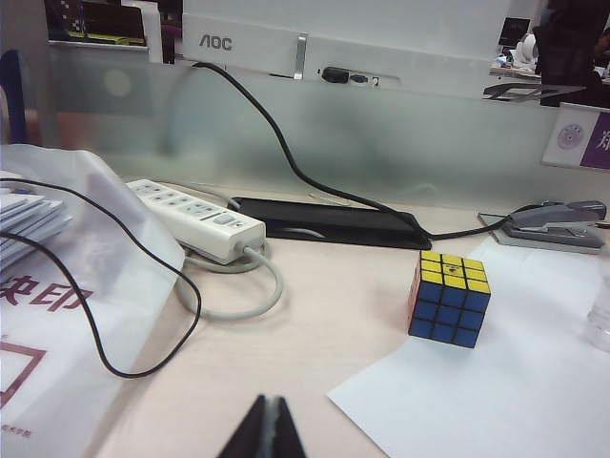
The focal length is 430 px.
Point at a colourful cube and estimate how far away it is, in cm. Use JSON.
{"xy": [450, 295], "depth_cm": 35.8}
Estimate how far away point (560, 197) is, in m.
0.668
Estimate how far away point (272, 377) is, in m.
0.319
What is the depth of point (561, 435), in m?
0.301
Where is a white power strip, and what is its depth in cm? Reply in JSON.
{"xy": [204, 226], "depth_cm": 43.2}
